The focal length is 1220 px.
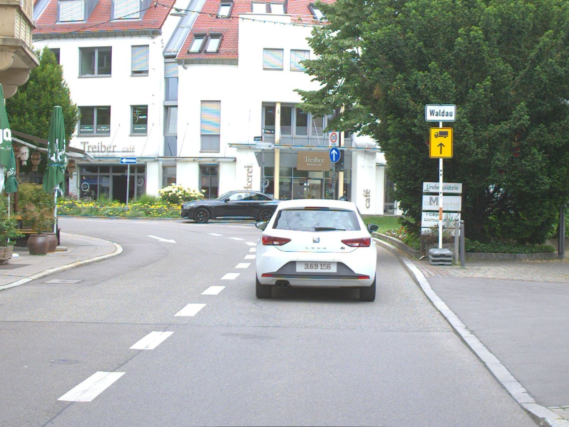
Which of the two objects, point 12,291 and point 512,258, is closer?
point 12,291

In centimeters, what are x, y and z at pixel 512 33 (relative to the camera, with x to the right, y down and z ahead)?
(470, -369, 2508)

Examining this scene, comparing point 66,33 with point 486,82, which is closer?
point 486,82

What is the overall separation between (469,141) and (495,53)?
183 cm

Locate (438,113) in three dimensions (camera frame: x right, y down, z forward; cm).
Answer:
(306, -197, 2418)

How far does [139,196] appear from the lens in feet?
187

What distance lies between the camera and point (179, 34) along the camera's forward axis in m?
66.3

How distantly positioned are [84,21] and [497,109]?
4694cm

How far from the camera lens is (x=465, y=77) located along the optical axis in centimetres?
2507

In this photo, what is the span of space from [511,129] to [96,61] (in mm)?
46884

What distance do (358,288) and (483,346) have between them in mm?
3965

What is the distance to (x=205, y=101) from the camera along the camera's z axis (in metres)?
64.9

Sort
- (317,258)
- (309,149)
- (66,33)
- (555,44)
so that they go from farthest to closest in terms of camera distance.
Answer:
1. (66,33)
2. (309,149)
3. (555,44)
4. (317,258)

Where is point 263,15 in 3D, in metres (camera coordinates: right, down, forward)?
(-1.10, -10.36, 64.20)

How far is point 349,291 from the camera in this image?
658 inches

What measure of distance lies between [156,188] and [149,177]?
28.5 ft

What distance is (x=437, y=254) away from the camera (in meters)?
25.2

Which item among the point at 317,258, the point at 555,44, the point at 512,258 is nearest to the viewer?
the point at 317,258

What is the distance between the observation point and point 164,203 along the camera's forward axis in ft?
186

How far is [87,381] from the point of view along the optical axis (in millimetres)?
10030

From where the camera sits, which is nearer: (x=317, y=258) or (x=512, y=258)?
(x=317, y=258)

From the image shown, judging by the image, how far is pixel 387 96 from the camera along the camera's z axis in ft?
91.0

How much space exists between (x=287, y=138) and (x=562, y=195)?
38638mm
